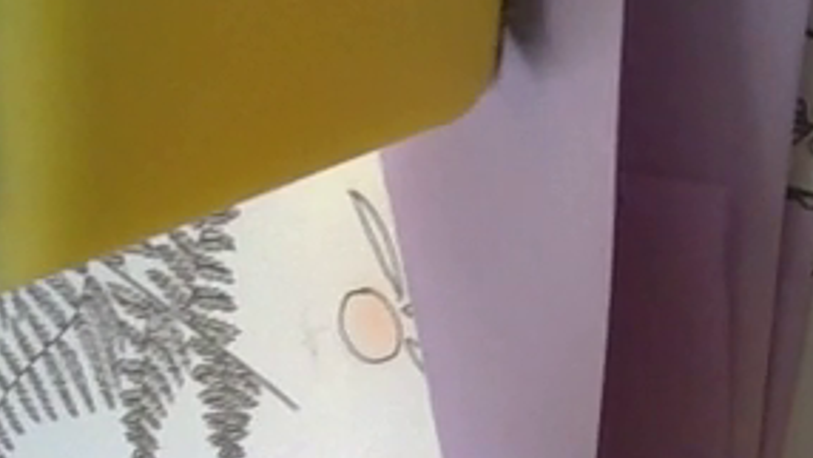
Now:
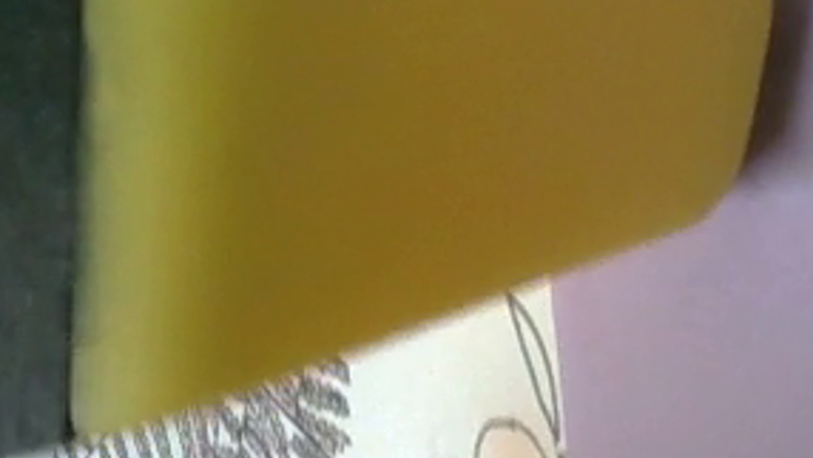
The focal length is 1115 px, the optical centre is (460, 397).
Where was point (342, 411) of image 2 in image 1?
[229, 307]
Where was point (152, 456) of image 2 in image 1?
[66, 382]
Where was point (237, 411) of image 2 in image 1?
[139, 325]
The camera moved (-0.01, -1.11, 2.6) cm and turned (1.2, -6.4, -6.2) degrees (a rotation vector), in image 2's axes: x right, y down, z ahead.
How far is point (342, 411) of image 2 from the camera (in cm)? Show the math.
In image 1: (229, 307)
Lens distortion: small
Without the rotation = (229, 307) rotated by (-1.2, 6.4, 6.2) degrees = (366, 314)
Parallax in y = 314 - 411 = -97 px
Pixels from centre = 314 - 397 = -83 px
Depth = (focal length * move down - pixels from centre * move ahead) / parallax = (1115 * (-1.11) - (-83) * 2.6) / (-97) = (-1237.65 - (-215.8)) / (-97) = -1021.85 / (-97) = 10.5 cm
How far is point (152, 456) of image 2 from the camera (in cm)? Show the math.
In image 1: (66, 382)
Lens distortion: small
Without the rotation = (66, 382) rotated by (-1.2, 6.4, 6.2) degrees = (204, 371)
Parallax in y = 371 - 456 = -85 px
Pixels from centre = 371 - 397 = -26 px
Depth = (focal length * move down - pixels from centre * move ahead) / parallax = (1115 * (-1.11) - (-26) * 2.6) / (-85) = (-1237.65 - (-67.6)) / (-85) = -1170.05 / (-85) = 13.8 cm
